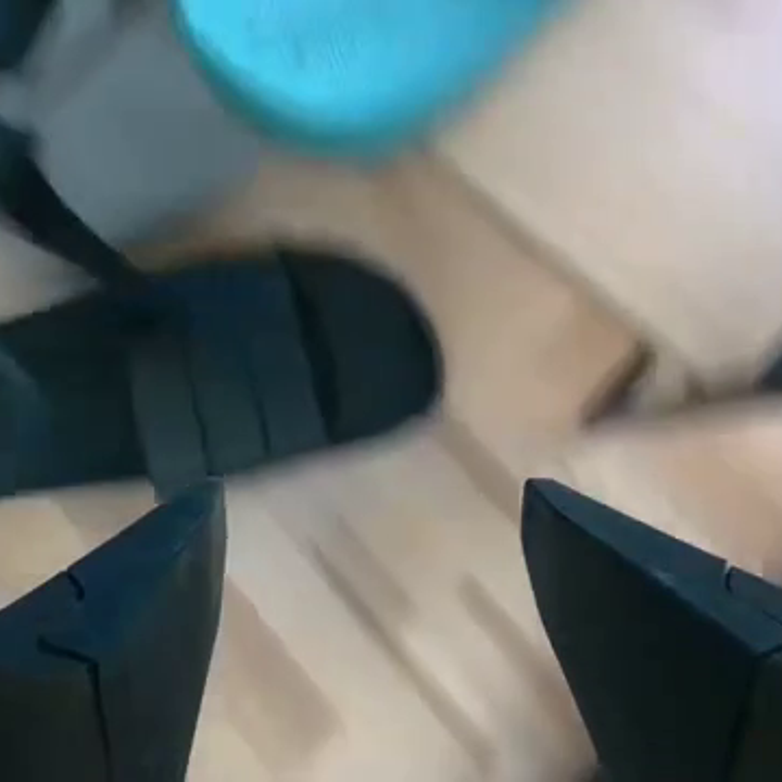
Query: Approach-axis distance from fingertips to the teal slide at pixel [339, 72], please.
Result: About 87 millimeters.
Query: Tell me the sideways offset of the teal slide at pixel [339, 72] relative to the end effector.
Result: Left by 7 millimeters.
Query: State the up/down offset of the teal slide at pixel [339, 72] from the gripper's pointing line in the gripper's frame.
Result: Up by 68 millimeters.
